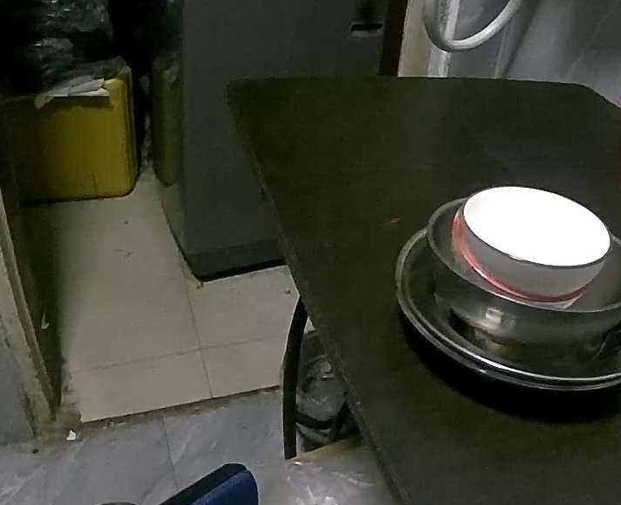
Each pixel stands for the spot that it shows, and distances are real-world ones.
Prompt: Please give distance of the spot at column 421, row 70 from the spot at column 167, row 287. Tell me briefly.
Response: Looks like 85.2 centimeters.

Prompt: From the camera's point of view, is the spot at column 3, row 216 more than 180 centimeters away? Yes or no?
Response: No.

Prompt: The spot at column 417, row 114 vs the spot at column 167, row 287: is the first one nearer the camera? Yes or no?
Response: Yes.

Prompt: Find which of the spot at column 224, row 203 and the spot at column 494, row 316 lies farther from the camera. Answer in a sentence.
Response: It's the spot at column 224, row 203.

